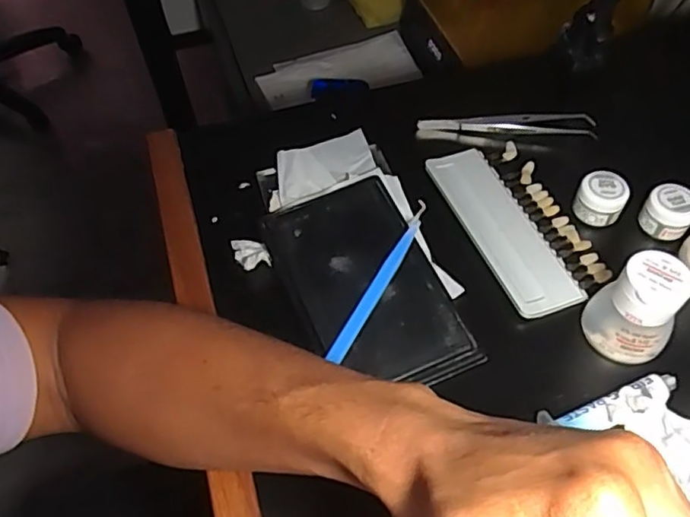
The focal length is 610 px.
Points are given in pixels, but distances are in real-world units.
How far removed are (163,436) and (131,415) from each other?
2.3 centimetres

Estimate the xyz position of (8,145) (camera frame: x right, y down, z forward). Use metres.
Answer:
(-0.998, -0.335, 1.803)

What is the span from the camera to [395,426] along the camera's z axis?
0.243 meters

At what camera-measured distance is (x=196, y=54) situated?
1.222 m

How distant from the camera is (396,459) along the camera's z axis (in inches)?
9.22

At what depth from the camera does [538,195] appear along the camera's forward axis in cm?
46.1

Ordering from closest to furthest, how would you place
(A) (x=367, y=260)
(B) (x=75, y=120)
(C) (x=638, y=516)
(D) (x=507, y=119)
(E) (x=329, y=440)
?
(C) (x=638, y=516) → (E) (x=329, y=440) → (A) (x=367, y=260) → (D) (x=507, y=119) → (B) (x=75, y=120)

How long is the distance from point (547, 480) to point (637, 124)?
50.0cm

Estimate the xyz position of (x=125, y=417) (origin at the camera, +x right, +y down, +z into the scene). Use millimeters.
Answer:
(-117, 85, 323)

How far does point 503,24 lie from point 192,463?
67.5cm

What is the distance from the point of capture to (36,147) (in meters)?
1.810

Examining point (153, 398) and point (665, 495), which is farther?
point (153, 398)

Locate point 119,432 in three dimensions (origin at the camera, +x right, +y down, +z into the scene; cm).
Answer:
(-12.3, 9.4, 33.0)

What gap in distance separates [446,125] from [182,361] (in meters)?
0.306

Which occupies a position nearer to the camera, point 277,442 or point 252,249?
point 277,442

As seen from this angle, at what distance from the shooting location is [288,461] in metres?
0.279

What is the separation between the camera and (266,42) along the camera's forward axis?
1175 millimetres

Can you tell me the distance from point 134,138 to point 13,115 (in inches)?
13.74

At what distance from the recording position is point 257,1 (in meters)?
1.111

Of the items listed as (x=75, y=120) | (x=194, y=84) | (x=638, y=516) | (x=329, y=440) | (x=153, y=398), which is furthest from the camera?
(x=75, y=120)

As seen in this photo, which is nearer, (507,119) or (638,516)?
(638,516)

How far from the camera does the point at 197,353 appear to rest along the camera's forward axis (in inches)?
11.85

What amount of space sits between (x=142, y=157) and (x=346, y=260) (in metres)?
1.591
